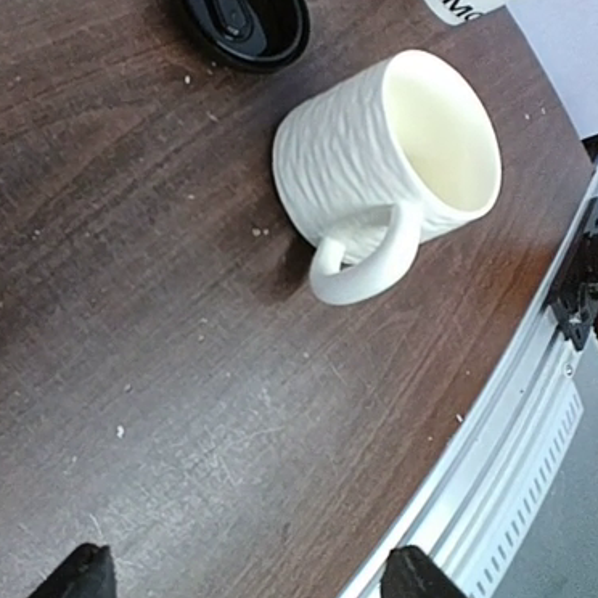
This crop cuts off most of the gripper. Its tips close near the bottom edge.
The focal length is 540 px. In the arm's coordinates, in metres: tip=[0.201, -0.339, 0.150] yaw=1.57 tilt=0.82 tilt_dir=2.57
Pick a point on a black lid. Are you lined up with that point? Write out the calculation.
Black lid: pixel (238, 4)
Going straight down, the gripper lands at: (81, 486)
Offset right in the picture: about 0.063 m
Offset up in the picture: about 0.265 m
Picture right, in the arm's axes = (cos(yaw), sin(yaw)) = (cos(1.57), sin(1.57)) = (0.001, 1.000)
Picture up, in the arm's axes = (-sin(yaw), cos(yaw)) = (-1.000, 0.001)
Move = offset right * picture right + offset up * picture up = 0.063 * (0.001, 1.000) + 0.265 * (-1.000, 0.001) = (-0.265, 0.063) m
Goal = tip + move = (0.201, -0.339) + (-0.265, 0.063) = (-0.064, -0.276) m
Length of the move = sqrt((-0.265)^2 + 0.063^2) = 0.272 m
Lined up (within 0.02 m)? 0.272 >= 0.02, so no
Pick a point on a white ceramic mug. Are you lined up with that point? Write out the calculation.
White ceramic mug: pixel (388, 158)
Going straight down, the gripper lands at: (81, 486)
Offset right in the picture: about 0.103 m
Offset up in the picture: about 0.141 m
Picture right, in the arm's axes = (cos(yaw), sin(yaw)) = (cos(1.57), sin(1.57)) = (0.001, 1.000)
Picture up, in the arm's axes = (-sin(yaw), cos(yaw)) = (-1.000, 0.001)
Move = offset right * picture right + offset up * picture up = 0.103 * (0.001, 1.000) + 0.141 * (-1.000, 0.001) = (-0.141, 0.103) m
Goal = tip + move = (0.201, -0.339) + (-0.141, 0.103) = (0.060, -0.236) m
Length of the move = sqrt((-0.141)^2 + 0.103^2) = 0.175 m
Lined up (within 0.02 m)? 0.175 >= 0.02, so no
